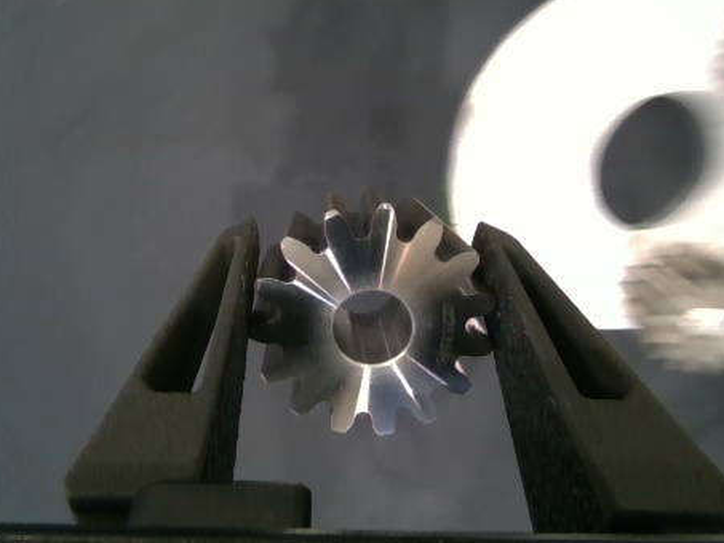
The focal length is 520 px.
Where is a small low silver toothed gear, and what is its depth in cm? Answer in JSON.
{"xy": [333, 336], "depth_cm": 10.6}
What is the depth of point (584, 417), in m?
0.074
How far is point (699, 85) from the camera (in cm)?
17.9
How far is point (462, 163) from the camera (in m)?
0.191
